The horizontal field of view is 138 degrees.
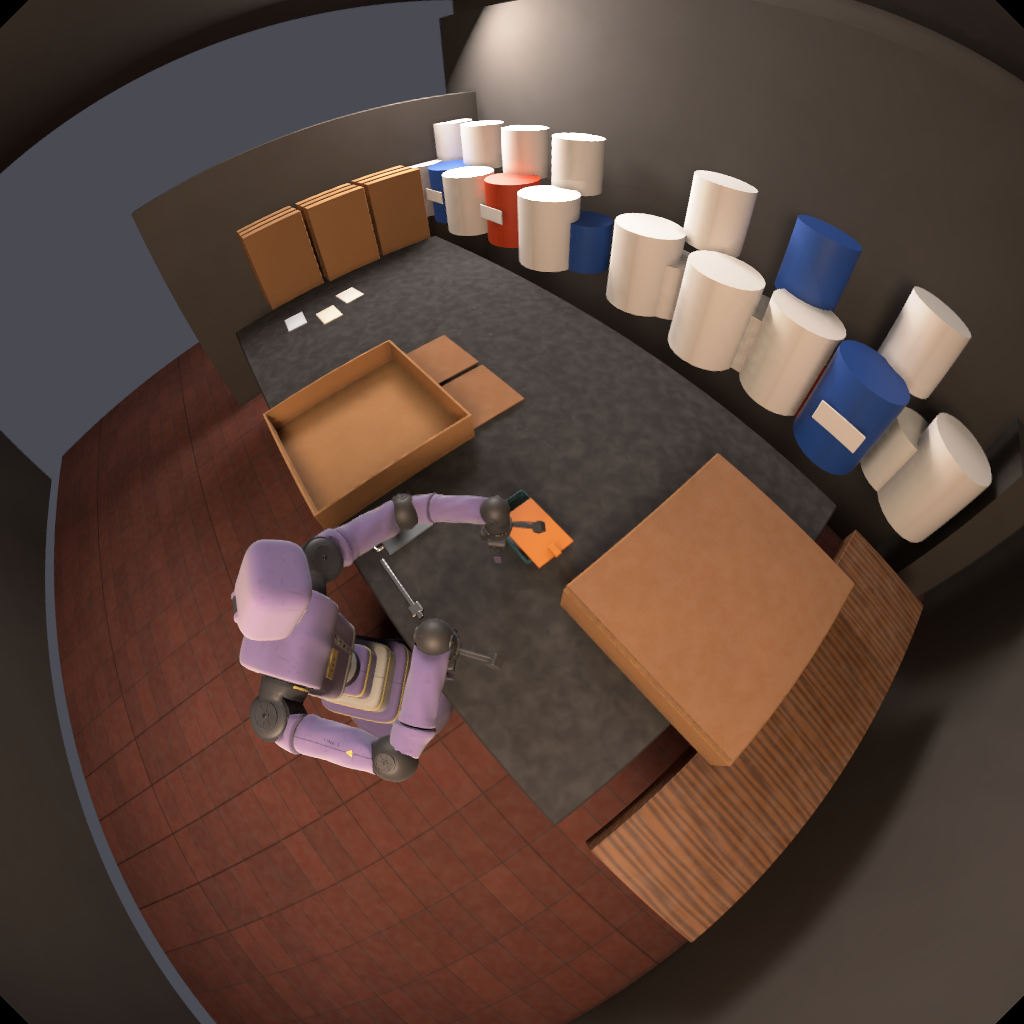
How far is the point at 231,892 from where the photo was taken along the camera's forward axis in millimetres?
1068

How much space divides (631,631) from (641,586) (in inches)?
4.31

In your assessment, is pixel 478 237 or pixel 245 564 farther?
pixel 478 237

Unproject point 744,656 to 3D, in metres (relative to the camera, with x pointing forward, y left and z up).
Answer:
(0.823, -0.526, -0.327)

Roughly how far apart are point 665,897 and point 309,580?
101.8 centimetres

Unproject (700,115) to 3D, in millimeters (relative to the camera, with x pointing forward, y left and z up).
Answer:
(1125, -811, 1707)

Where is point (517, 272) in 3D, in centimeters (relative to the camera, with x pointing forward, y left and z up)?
(290.4, -4.2, 183.7)

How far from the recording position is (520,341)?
1.56 metres

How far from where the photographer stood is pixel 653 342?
2316 mm

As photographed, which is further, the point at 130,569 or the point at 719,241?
the point at 130,569

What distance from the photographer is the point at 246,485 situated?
219.1 cm

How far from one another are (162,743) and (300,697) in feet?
5.87

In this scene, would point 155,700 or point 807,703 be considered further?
point 155,700

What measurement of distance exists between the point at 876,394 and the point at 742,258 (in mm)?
1016

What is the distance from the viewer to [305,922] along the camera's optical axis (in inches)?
41.21

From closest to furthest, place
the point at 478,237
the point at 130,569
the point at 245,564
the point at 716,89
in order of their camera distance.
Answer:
the point at 245,564 < the point at 716,89 < the point at 130,569 < the point at 478,237

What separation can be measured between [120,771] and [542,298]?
3315 mm

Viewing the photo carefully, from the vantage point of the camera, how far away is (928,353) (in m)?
0.82

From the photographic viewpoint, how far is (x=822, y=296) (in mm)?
1072

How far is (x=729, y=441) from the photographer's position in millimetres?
1284

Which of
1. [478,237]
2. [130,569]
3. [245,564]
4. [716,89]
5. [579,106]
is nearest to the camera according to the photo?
[245,564]

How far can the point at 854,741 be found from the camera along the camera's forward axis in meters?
0.77

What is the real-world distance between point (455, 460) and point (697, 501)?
2.317 feet
